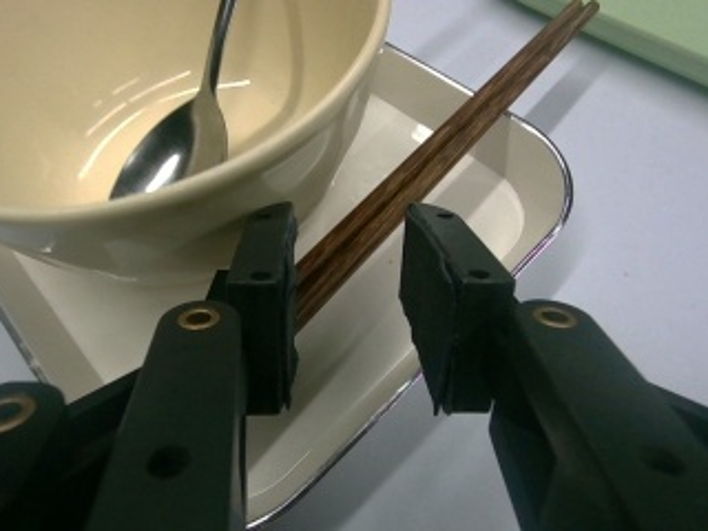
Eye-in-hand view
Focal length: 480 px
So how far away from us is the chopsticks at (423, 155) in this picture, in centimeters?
Depth: 13.9 centimeters.
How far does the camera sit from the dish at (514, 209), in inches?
Close to 6.2 inches.
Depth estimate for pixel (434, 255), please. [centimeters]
The depth is 9.0 centimeters.
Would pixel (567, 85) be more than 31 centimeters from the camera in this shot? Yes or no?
No
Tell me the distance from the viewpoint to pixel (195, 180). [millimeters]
About 81 millimeters.
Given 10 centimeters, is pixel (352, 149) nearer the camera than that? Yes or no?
No
